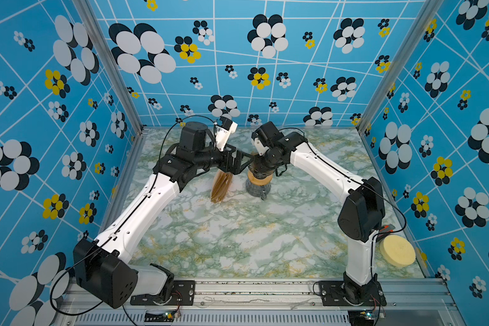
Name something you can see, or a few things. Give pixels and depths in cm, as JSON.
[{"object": "clear glass carafe", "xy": [261, 191], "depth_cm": 89.9}, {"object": "round wooden dripper holder", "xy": [260, 182], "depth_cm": 90.4}]
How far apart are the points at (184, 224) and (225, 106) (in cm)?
59.3
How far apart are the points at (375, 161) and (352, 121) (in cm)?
23.6
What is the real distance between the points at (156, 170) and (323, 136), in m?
0.925
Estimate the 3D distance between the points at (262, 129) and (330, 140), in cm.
61.1
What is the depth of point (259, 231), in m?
0.890
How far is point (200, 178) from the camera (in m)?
1.033
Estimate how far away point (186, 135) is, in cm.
55.3
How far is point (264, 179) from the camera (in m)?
0.908
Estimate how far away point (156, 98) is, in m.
1.119
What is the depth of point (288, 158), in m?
0.633
